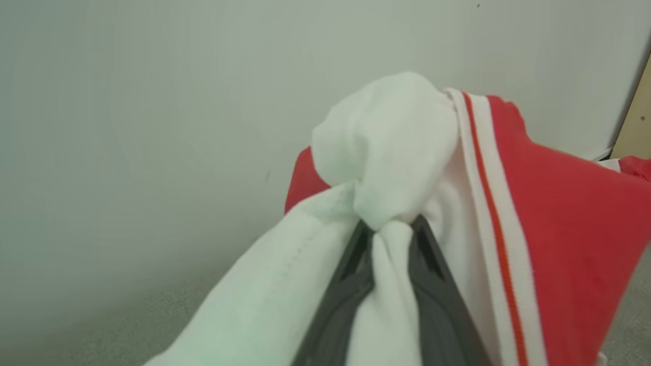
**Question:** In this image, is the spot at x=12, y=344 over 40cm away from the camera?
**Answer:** no

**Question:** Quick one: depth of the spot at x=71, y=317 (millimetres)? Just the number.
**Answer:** 280

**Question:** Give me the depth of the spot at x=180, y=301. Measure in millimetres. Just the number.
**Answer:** 289

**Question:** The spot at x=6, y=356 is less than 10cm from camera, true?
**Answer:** no

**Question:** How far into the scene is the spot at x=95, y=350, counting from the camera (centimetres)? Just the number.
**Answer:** 24.5

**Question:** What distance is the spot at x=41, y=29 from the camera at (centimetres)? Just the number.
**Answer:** 27.5

